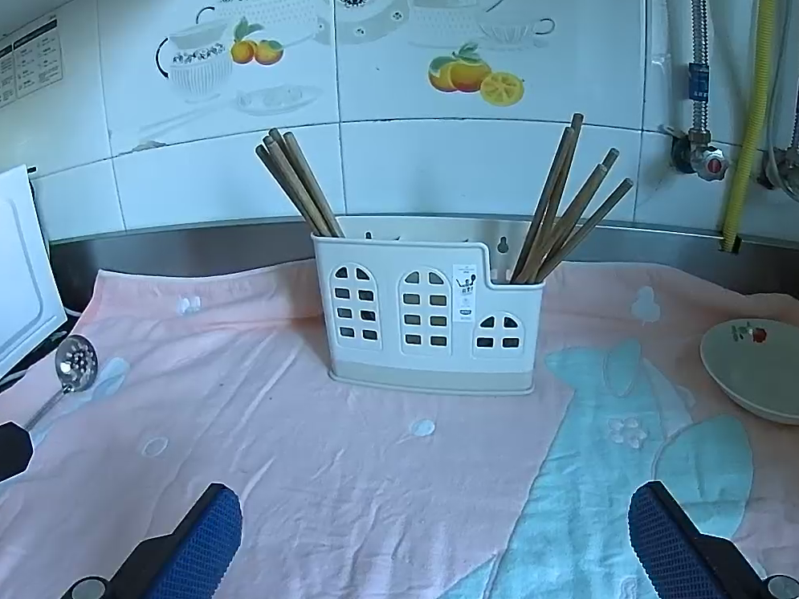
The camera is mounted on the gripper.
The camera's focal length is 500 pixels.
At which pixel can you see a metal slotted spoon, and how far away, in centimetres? x=71, y=367, 44.5 cm
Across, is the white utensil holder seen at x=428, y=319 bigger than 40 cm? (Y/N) N
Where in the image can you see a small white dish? x=778, y=384
